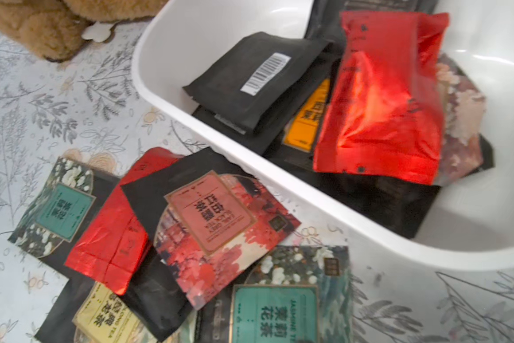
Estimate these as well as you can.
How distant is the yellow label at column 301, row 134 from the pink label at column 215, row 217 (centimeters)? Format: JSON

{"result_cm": 7.0}

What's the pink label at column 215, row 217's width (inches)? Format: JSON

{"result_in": 1.4}

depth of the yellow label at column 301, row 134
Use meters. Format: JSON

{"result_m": 0.179}

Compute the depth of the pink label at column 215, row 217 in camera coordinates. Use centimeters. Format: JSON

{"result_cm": 18.3}

